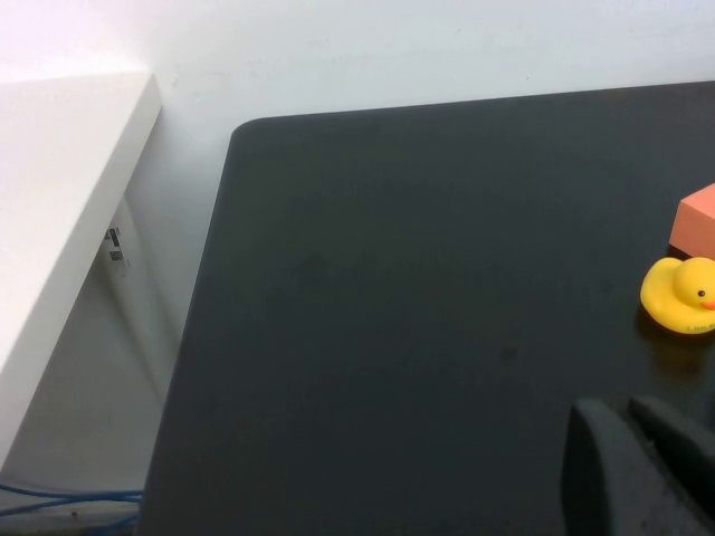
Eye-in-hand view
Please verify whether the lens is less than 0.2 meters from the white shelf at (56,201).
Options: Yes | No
No
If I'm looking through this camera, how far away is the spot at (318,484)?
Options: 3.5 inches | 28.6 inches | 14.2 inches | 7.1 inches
14.2 inches
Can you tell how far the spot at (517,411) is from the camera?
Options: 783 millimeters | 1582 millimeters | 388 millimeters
388 millimeters
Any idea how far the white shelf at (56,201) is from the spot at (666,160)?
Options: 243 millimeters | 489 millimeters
489 millimeters
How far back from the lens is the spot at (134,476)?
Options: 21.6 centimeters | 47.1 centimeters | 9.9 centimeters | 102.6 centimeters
102.6 centimeters
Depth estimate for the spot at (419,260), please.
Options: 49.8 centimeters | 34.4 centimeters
49.8 centimeters
